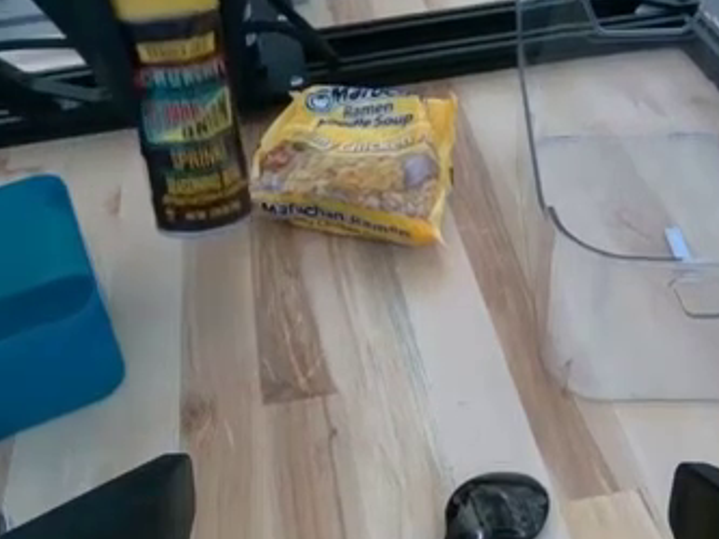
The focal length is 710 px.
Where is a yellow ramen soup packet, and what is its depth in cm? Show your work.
Position in the image: (355, 154)
Opposite edges: (261, 148), (449, 173)
Apparent size = sqrt((449 - 261)^2 + (173 - 148)^2) = 190 px
Actual size: about 12.5 cm
Depth = focal length * actual size / apparent size = 710 * 12.5 / 190 = 46.7 cm
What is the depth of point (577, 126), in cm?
51.0
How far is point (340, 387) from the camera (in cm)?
37.5
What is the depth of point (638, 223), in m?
0.440
